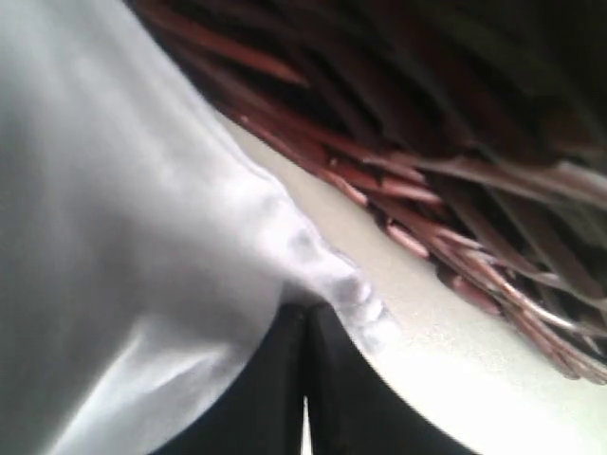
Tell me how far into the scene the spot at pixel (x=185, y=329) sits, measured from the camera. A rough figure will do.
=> 11 cm
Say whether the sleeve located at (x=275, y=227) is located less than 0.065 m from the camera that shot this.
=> no
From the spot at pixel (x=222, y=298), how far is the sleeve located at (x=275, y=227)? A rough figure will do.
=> 2 cm
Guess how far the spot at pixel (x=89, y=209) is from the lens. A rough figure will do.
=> 10 cm
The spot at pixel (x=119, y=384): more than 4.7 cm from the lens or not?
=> yes
